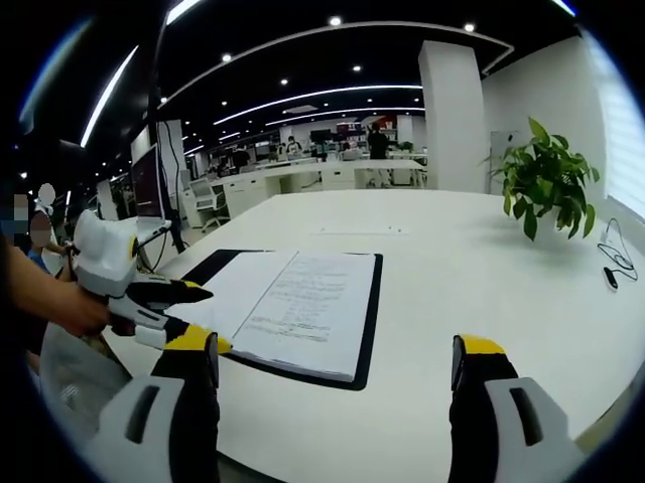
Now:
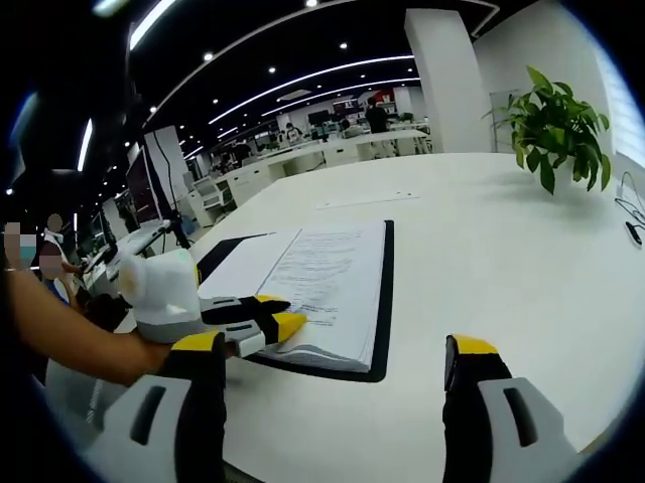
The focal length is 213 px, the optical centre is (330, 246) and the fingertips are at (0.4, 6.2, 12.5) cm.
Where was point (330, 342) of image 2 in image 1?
[322, 356]
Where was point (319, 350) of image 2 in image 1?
[312, 362]
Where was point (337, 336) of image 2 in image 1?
[328, 351]
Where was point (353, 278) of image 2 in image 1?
[344, 302]
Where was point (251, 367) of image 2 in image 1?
[245, 370]
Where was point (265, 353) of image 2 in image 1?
[258, 359]
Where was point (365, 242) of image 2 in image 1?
[356, 271]
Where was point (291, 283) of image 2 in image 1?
[288, 299]
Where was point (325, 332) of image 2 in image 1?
[318, 347]
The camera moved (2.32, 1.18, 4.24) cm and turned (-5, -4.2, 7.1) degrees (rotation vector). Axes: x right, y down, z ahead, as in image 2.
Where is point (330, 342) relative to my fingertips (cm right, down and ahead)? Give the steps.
In image 1: (322, 356)
Lens distortion: small
With the camera's turn undone = (322, 356) rotated by (5, 4.2, -7.1) degrees = (350, 333)
Disparity in x = 350 - 330 = 20 px
Pixels from centre = 350 - 330 = 20 px
Depth = (focal length * move right - pixels from centre * move ahead) / disparity = (213 * 2.32 - 20 * 4.24) / 20 = (494.16 - 84.8) / 20 = 409.36 / 20 = 20.5 cm
Right of the camera ~ -0.1 cm
Down from the camera ~ 9.9 cm
From the fingertips = (right, down, depth) - fingertips = (-0.1, 9.9, 20.5) - (0.4, 6.2, 12.5) = (-0.5, 3.7, 8.0) cm
Would closing now pinch that exact spot? no
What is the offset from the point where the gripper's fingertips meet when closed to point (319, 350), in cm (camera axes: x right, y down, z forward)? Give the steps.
In image 1: (312, 362)
Lens distortion: large, but it mostly cancels out here
With the camera's turn undone = (312, 362) rotated by (5, 4.2, -7.1) degrees = (341, 339)
Disparity in x = 341 - 319 = 22 px
Pixels from centre = 341 - 330 = 11 px
Depth = (focal length * move right - pixels from centre * move ahead) / disparity = (213 * 2.32 - 11 * 4.24) / 22 = (494.16 - 46.64) / 22 = 447.52 / 22 = 20.3 cm
Right of the camera ~ -1.1 cm
Down from the camera ~ 10.8 cm
From the fingertips = (right, down, depth) - fingertips = (-1.1, 10.8, 20.3) - (0.4, 6.2, 12.5) = (-1.5, 4.6, 7.8) cm
Would closing now pinch that exact spot? no
